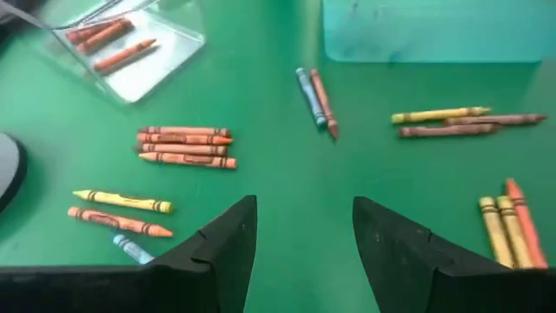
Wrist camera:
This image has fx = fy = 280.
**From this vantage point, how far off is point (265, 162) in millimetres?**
254 mm

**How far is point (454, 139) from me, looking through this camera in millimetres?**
254 mm

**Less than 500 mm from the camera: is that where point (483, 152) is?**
Yes

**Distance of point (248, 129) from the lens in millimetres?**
274 mm

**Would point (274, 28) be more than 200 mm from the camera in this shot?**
Yes

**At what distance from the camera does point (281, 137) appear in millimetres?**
267 mm

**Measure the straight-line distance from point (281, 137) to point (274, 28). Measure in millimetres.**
169 mm

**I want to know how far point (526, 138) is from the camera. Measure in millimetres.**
250 mm

